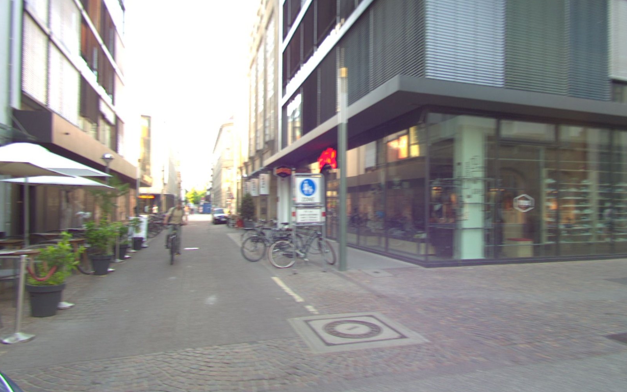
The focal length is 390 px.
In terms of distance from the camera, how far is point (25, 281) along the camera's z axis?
20.4 ft

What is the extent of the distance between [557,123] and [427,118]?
354cm

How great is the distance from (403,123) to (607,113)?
5186 millimetres

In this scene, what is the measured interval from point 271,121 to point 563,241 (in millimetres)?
22009

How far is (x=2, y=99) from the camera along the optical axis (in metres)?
12.8

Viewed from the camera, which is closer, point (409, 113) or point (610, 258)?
point (409, 113)

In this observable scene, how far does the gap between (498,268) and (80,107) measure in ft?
68.7

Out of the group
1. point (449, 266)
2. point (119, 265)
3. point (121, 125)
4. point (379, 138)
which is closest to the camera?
point (449, 266)

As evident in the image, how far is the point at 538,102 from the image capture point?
9305 mm

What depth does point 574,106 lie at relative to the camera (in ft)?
31.2

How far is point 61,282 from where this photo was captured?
7.97m

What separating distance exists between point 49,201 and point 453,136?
16.4m

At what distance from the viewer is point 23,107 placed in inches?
576

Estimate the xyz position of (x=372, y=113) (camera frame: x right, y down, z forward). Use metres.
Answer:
(1.59, -2.12, 10.33)

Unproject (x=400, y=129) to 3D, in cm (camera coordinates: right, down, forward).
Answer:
(278, -205, 1233)

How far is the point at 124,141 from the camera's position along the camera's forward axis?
3307cm

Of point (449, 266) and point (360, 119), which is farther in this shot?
point (360, 119)

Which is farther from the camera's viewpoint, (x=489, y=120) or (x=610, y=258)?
(x=610, y=258)

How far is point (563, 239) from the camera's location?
12232 mm

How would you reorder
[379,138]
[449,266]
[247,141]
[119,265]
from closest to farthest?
[449,266], [119,265], [379,138], [247,141]

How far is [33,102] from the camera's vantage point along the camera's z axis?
14872 millimetres

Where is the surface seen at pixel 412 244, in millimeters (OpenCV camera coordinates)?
(2818, 1318, 10908)

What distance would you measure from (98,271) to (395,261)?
7117mm
